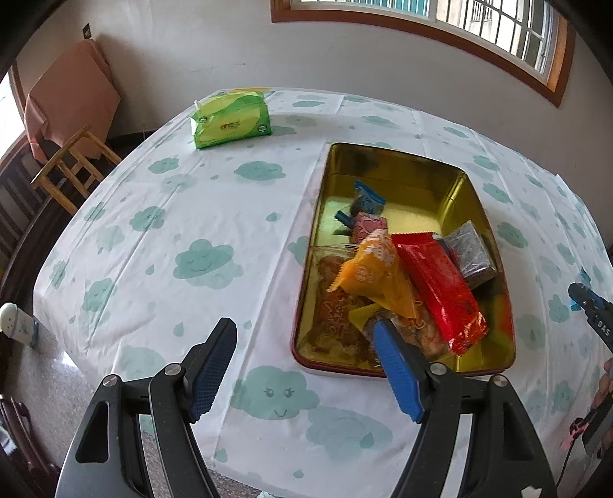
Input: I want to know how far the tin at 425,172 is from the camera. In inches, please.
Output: 9.9 in
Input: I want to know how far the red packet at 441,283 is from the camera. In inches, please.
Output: 6.4 in
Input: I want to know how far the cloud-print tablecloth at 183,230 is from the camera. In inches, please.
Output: 9.7 in
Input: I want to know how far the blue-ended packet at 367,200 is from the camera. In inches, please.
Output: 9.2 in
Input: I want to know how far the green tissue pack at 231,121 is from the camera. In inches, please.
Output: 12.5 in
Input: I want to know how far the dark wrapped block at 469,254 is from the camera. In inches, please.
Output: 7.1 in
